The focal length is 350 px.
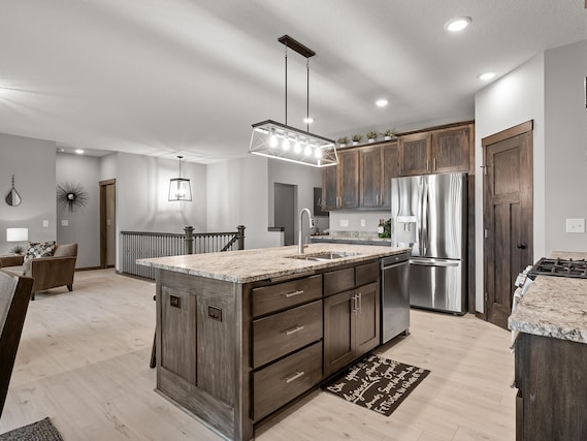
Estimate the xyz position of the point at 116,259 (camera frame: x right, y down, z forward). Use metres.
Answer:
(-3.88, 0.86, 7.56)

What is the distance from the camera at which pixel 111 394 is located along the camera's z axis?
236 cm

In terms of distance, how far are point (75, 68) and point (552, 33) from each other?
14.1 ft

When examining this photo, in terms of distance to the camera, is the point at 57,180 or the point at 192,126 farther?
the point at 57,180

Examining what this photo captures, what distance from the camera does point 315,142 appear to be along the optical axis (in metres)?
3.32

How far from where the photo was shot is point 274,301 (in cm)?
199

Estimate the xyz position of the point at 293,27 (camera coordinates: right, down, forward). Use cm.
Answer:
(0, -150, 269)

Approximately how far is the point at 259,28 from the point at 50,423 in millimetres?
2999

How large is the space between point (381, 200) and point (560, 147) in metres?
2.49

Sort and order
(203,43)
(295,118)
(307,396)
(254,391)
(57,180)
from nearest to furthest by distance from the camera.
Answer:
(254,391) → (307,396) → (203,43) → (295,118) → (57,180)

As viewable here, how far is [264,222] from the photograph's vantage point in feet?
25.2

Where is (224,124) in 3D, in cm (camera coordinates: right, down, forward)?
(-109, -151, 544)

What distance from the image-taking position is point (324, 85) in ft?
12.6

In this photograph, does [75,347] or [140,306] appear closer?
[75,347]

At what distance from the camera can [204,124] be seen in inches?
214

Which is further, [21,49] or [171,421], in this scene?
[21,49]

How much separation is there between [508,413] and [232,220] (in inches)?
280

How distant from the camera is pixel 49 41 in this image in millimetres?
2907

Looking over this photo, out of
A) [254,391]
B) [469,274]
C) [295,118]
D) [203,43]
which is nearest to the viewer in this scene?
[254,391]

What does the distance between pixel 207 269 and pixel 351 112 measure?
3551 mm

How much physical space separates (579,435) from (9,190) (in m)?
7.73

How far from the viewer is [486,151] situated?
156 inches

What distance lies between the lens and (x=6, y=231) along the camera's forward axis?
5.88 meters
